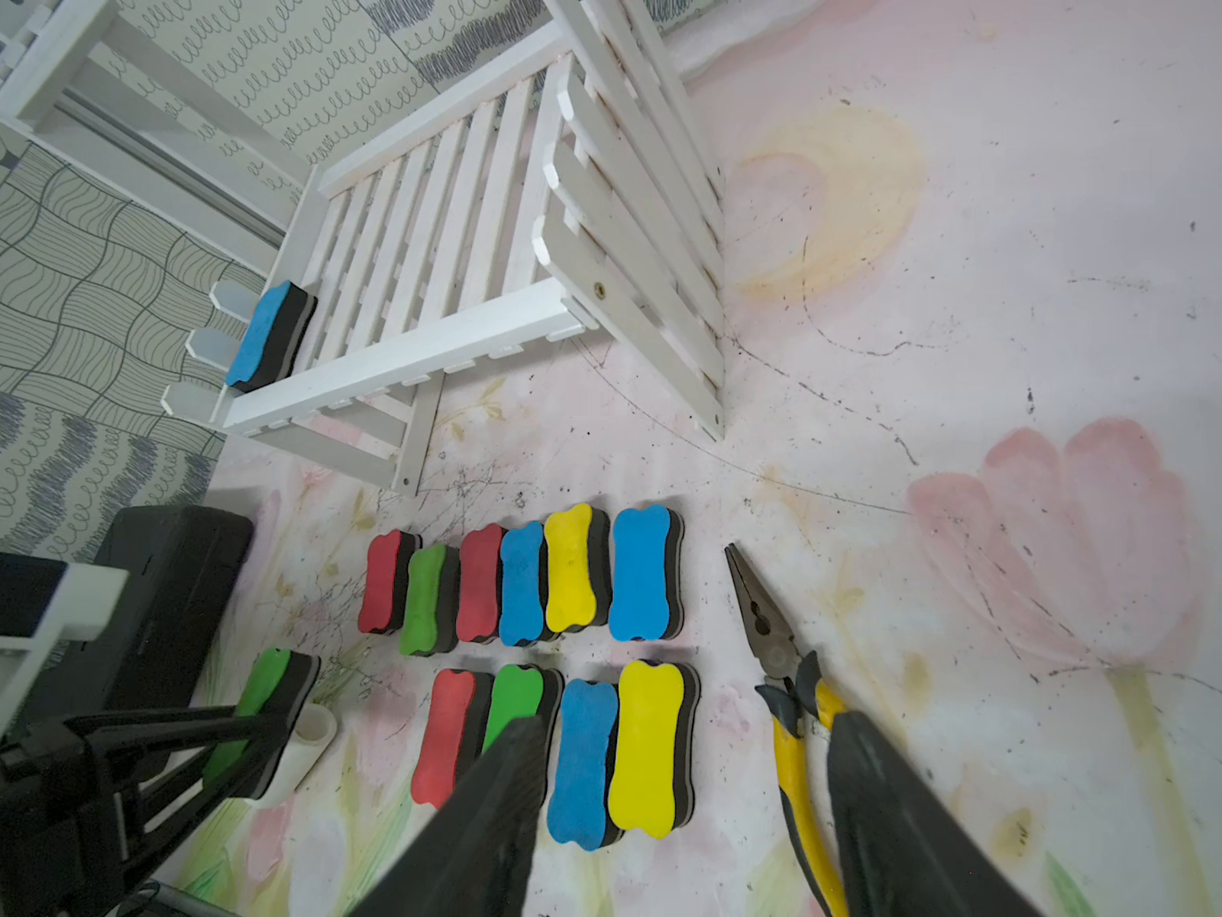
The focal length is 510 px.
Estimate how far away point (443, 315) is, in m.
0.26
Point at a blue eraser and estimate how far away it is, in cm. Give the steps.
Location: (260, 333)
Opposite edges: (250, 391), (297, 286)
Apparent span = √((297 − 250)² + (391 − 286)²) = 115 px
True span ≈ 7.0 cm
Depth = focal length × true span ÷ apparent span = 510 × 7.0 ÷ 115 = 31.0 cm
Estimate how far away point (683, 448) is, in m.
0.33
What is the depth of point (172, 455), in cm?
65.4
